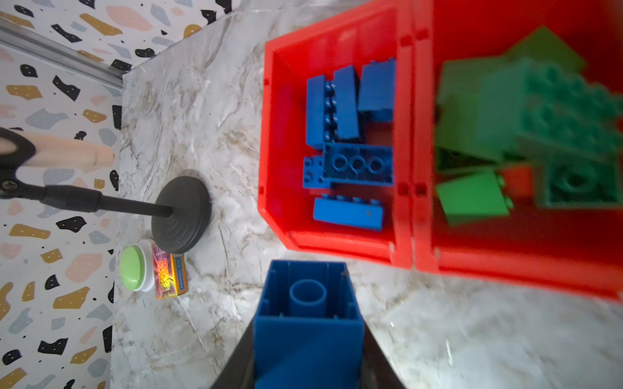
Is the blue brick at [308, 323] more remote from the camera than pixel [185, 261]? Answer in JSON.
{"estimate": false}
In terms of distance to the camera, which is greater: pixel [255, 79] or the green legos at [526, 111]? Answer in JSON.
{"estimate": "pixel [255, 79]"}
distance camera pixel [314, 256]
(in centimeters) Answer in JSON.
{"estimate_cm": 24.6}
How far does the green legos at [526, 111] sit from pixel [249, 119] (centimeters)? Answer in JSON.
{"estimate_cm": 28.2}
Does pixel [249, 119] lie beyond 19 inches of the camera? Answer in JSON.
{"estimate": false}
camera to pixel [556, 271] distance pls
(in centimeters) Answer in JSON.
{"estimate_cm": 12.5}
